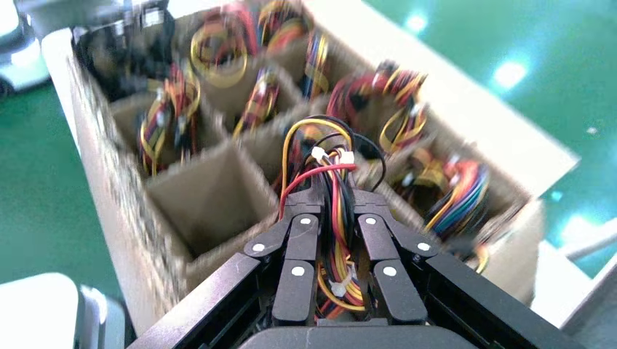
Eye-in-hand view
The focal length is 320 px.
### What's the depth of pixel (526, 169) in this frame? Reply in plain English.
As far as I can tell, pixel (526, 169) is 26.6cm from the camera.

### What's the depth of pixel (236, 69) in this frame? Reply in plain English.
As far as I can tell, pixel (236, 69) is 32.3cm from the camera.

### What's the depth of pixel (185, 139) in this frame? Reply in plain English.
As far as I can tell, pixel (185, 139) is 29.2cm from the camera.

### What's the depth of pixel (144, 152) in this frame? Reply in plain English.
As far as I can tell, pixel (144, 152) is 25.9cm from the camera.

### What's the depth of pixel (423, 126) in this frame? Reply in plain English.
As far as I can tell, pixel (423, 126) is 28.7cm from the camera.

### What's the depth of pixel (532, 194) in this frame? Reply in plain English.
As far as I can tell, pixel (532, 194) is 24.1cm from the camera.

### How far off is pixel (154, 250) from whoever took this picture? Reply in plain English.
Along the camera's viewing axis, pixel (154, 250) is 20.5cm out.

